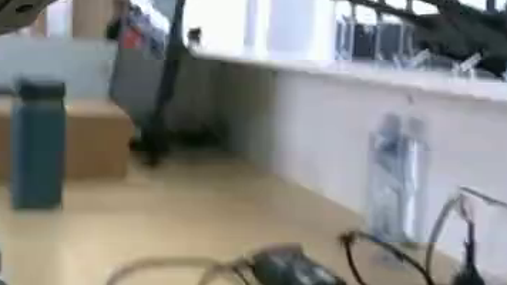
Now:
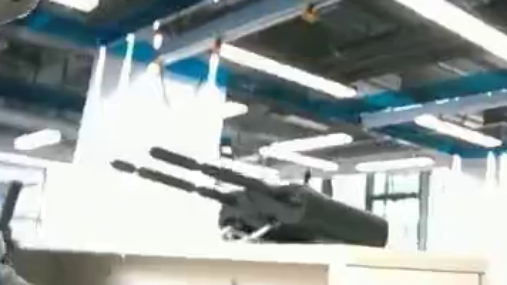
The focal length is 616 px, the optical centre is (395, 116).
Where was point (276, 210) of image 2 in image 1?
[488, 38]
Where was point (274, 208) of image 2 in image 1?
[484, 36]
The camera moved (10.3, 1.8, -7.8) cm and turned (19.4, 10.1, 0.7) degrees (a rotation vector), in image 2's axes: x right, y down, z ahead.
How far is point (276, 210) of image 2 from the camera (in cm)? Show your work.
In image 1: (488, 38)
Lens distortion: small
Corrected for the turn = (488, 38) rotated by (-19.4, -10.1, -0.7) degrees = (379, 249)
Shift in x = 379 - 276 = 103 px
Pixels from centre = 379 - 395 = -16 px
Depth = (focal length · move right - pixels from centre · move ahead) / shift = (616 · 10.3 - (-16) · (-7.8)) / 103 = (6344.8 - 124.8) / 103 = 6220 / 103 = 60.4 cm
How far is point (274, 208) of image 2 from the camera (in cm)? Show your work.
In image 1: (484, 36)
Lens distortion: small
Corrected for the turn = (484, 36) rotated by (-19.4, -10.1, -0.7) degrees = (375, 247)
Shift in x = 375 - 274 = 101 px
Pixels from centre = 375 - 395 = -20 px
Depth = (focal length · move right - pixels from centre · move ahead) / shift = (616 · 10.3 - (-20) · (-7.8)) / 101 = (6344.8 - 156) / 101 = 6188.8 / 101 = 61.3 cm
